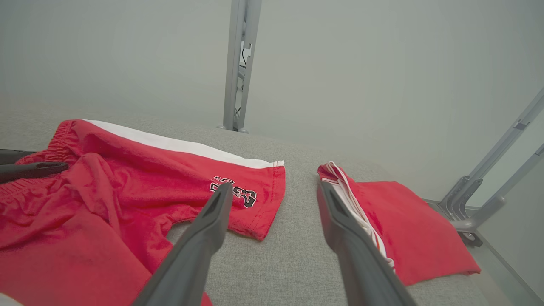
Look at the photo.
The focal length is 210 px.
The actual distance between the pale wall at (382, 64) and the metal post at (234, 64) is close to 44.2 cm.
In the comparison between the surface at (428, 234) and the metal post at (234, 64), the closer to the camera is the surface at (428, 234).
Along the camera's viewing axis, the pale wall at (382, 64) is 62.1 cm out.
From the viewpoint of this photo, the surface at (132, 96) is 65.2 cm away.
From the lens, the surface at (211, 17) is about 54.8 cm away.
